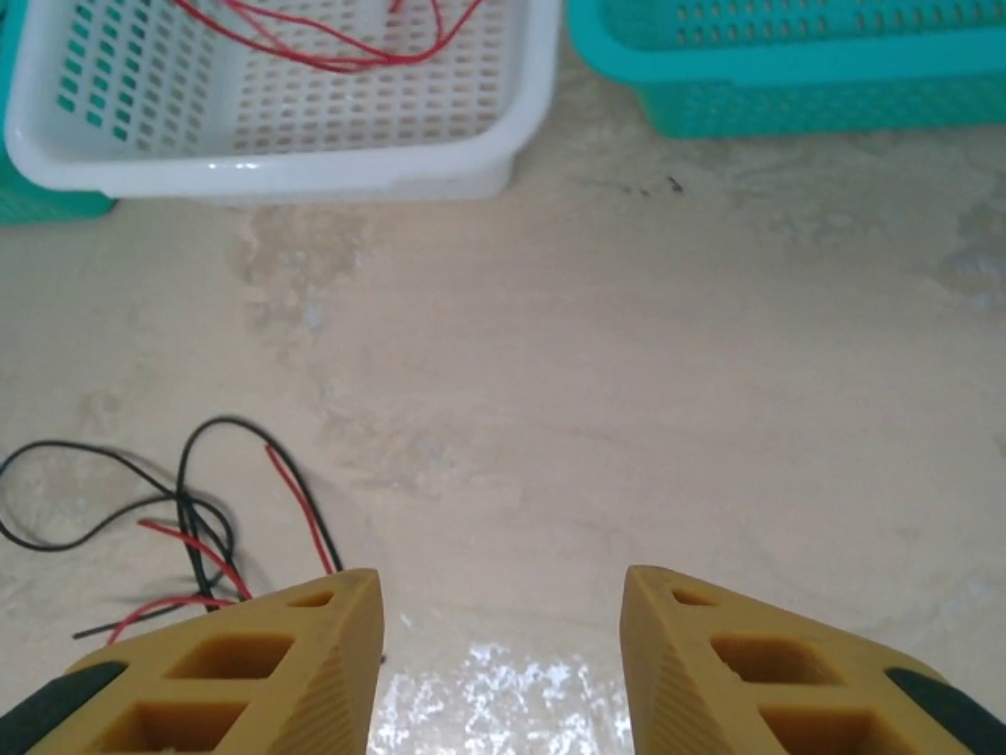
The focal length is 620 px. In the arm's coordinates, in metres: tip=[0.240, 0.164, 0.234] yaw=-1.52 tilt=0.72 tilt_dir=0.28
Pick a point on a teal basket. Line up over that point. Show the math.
Teal basket: pixel (725, 66)
Spot straight below the gripper: (598, 541)
Offset right in the image ≈ 0.060 m
Offset up in the image ≈ 0.173 m
Image right, in the arm's axes = (cos(yaw), sin(yaw)) = (cos(-1.52), sin(-1.52)) = (0.051, -0.999)
Image up, in the arm's axes = (-sin(yaw), cos(yaw)) = (0.999, 0.051)
Move = offset right × image right + offset up × image up = 0.060 × (0.051, -0.999) + 0.173 × (0.999, 0.051) = (0.176, -0.051) m
New position = tip + move = (0.240, 0.164) + (0.176, -0.051) = (0.416, 0.113) m
Length of the move = √(0.176² + (-0.051)²) = 0.183 m
Already lined up (within 0.02 m)? 0.183 ≥ 0.02, so no
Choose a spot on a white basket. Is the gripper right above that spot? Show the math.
White basket: pixel (134, 103)
Spot straight below the gripper: (598, 541)
Offset right in the image ≈ -0.244 m
Offset up in the image ≈ 0.238 m
Image right, in the arm's axes = (cos(yaw), sin(yaw)) = (cos(-1.52), sin(-1.52)) = (0.051, -0.999)
Image up, in the arm's axes = (-sin(yaw), cos(yaw)) = (0.999, 0.051)
Move = offset right × image right + offset up × image up = -0.244 × (0.051, -0.999) + 0.238 × (0.999, 0.051) = (0.225, 0.256) m
New position = tip + move = (0.240, 0.164) + (0.225, 0.256) = (0.465, 0.420) m
Length of the move = √(0.225² + 0.256²) = 0.341 m
Lined up (within 0.02 m)? 0.341 ≥ 0.02, so no
